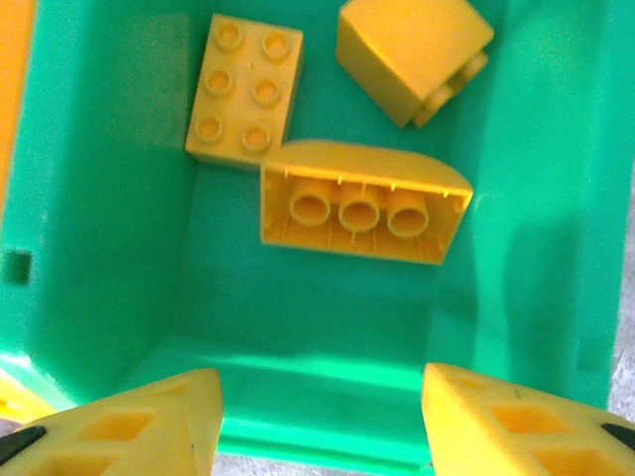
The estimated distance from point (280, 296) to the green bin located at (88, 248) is 7 centimetres.
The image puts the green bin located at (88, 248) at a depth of 9 centimetres.
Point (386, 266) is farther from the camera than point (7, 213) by 7 centimetres.
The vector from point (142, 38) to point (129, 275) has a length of 7 centimetres.
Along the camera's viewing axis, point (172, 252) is 14 centimetres out.
